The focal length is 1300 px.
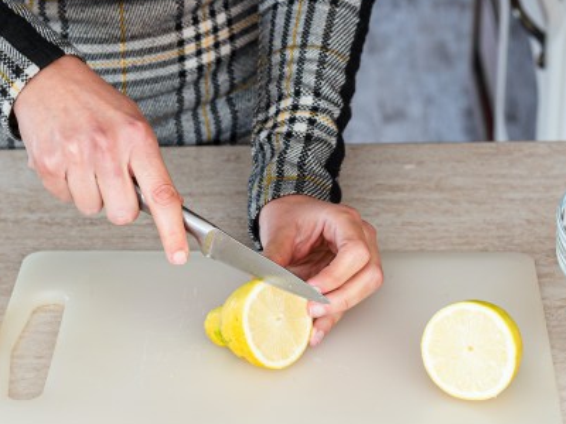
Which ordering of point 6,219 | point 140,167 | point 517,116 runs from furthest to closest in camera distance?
point 517,116
point 6,219
point 140,167

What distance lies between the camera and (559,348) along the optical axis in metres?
1.03

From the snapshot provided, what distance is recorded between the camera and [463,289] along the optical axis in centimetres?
110

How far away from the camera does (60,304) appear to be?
43.2 inches

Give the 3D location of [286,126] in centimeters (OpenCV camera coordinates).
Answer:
(0, -8, 124)

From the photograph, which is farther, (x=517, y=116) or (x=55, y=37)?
(x=517, y=116)

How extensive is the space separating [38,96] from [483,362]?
406 mm

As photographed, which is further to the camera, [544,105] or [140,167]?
[544,105]

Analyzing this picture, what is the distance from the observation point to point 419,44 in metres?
3.63

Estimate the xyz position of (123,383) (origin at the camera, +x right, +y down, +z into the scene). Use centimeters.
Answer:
(-12, 13, 100)

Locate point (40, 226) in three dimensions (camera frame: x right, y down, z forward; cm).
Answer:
(-23, 1, 120)

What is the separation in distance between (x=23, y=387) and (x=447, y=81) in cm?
255

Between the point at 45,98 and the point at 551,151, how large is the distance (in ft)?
1.75

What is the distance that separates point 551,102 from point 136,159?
124 cm

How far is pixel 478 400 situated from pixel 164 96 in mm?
571

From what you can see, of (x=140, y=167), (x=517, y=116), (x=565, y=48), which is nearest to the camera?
(x=140, y=167)

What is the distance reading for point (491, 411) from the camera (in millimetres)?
954

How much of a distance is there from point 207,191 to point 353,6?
244 mm

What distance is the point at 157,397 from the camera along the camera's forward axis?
980 mm

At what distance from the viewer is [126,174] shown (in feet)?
3.22

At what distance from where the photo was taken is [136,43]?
136 cm

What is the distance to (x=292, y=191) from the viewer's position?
1175mm

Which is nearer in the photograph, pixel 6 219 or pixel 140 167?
pixel 140 167
